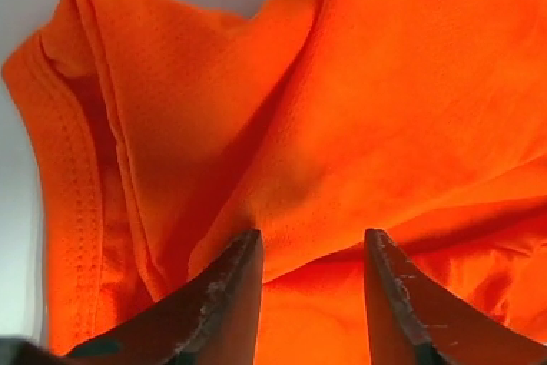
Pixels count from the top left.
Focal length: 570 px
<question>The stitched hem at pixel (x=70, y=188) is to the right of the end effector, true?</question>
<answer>no</answer>
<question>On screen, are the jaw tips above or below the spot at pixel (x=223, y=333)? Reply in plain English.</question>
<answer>In the image, the jaw tips are above the spot at pixel (x=223, y=333).</answer>
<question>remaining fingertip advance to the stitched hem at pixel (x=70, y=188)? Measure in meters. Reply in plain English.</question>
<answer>Along the gripper's pointing direction, the stitched hem at pixel (x=70, y=188) lies ahead of the fingertips by 0.010 m.</answer>
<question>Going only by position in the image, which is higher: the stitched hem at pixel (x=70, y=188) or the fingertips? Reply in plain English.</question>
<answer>The stitched hem at pixel (x=70, y=188) is higher in the image.</answer>
